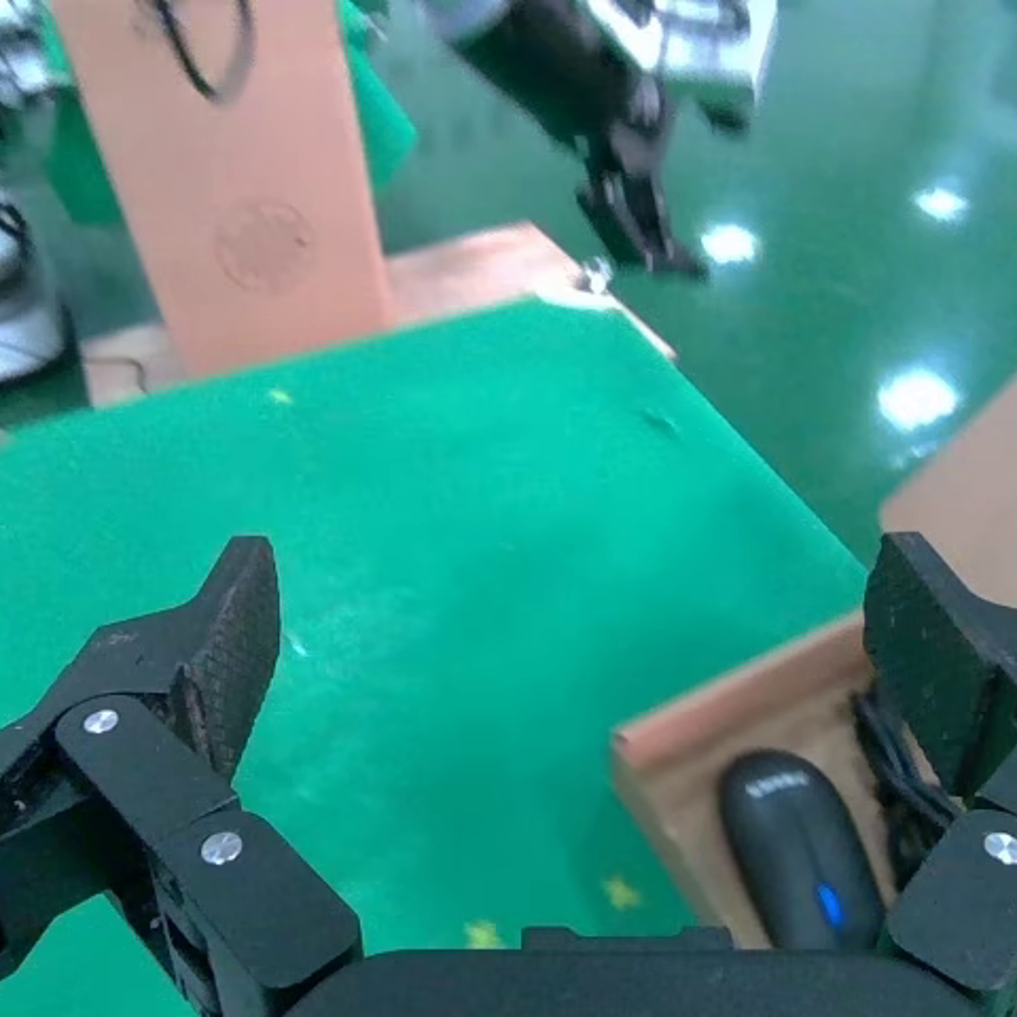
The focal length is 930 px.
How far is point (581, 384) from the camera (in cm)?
74.8
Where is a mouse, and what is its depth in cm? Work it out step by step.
Location: (801, 848)
Edge pixels: (740, 877), (857, 833)
Apparent span = √((857 − 740)² + (877 − 833)²) = 125 px
Actual span ≈ 6.1 cm
Depth = focal length × actual span / apparent span = 930 × 6.1 / 125 = 45.4 cm
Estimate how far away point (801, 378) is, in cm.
170.7
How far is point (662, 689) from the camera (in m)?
0.535
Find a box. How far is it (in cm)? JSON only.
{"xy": [685, 744], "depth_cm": 48.1}
